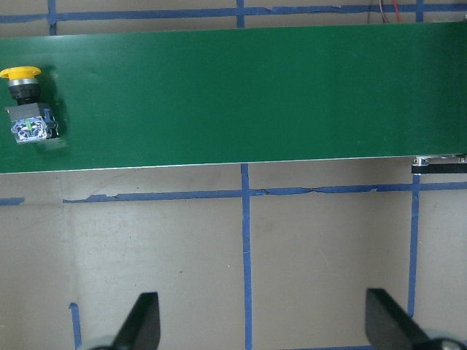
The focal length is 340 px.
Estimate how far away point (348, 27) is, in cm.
38.0
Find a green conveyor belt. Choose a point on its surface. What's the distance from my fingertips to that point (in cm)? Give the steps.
Where the fingertips would meet: at (259, 297), depth ≈ 16.0 cm
Green conveyor belt: at (355, 91), depth ≈ 38.8 cm
Ahead = object depth - fingertip depth = 38.8 - 16.0 = 22.8 cm
Right of the fingertips ≈ 12.6 cm
Down from the fingertips ≈ -15.3 cm
Distance = sqrt(ahead^2 + right^2 + down^2) = sqrt(22.8^2 + 12.6^2 + (-15.3)^2) = 30.2 cm
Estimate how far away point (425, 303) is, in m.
0.495
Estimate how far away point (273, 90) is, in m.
0.386
